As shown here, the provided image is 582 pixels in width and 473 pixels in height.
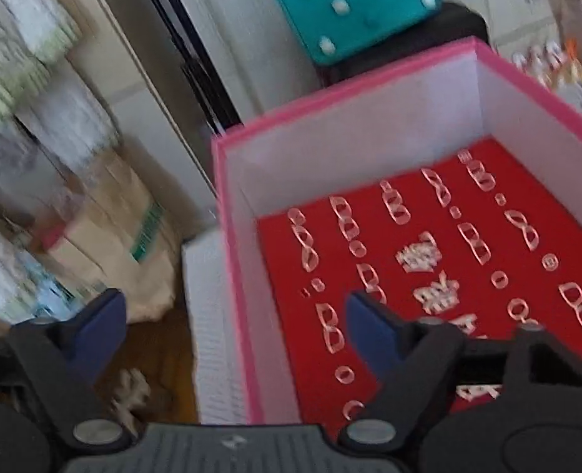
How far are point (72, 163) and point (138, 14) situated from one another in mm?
439

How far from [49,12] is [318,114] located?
776 mm

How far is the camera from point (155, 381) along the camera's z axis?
111.6cm

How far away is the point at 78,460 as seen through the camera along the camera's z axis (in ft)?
0.165

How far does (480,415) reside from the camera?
64 mm

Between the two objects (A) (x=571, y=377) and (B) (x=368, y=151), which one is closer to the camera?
(A) (x=571, y=377)

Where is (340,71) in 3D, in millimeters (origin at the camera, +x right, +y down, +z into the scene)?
(99, -307, 838)

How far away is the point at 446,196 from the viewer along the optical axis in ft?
1.058

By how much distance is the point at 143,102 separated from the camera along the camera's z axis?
1.103 meters

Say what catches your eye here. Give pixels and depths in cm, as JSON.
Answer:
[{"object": "pink box", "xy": [236, 278], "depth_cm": 22.8}]

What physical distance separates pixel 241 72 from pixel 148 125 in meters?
0.313

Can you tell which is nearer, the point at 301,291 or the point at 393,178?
the point at 301,291

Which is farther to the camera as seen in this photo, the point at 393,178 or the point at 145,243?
the point at 145,243

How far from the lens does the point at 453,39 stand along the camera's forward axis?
81.5cm

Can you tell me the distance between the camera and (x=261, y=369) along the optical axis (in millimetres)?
201

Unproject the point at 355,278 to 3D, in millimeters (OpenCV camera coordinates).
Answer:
(42, 27, 301)

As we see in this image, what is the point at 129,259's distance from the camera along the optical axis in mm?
991

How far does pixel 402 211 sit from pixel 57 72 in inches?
36.45
